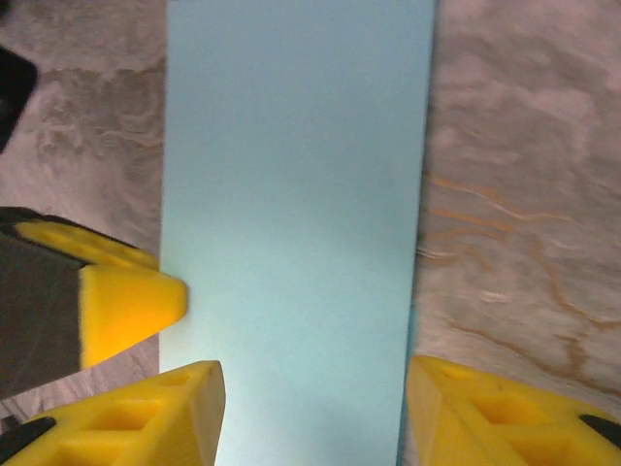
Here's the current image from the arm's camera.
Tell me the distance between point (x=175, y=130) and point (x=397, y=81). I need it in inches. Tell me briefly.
My estimate is 3.9 inches.

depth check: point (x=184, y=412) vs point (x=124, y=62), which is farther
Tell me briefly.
Point (x=124, y=62) is deeper.

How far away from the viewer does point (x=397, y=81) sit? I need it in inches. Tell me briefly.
4.4 inches, roughly.

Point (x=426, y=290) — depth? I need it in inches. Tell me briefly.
4.4 inches from the camera.

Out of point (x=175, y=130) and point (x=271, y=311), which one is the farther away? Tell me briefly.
Looks like point (x=175, y=130).

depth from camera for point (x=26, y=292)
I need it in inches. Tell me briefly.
4.7 inches or so.

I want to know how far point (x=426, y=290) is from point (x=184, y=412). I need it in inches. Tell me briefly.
2.9 inches or so.

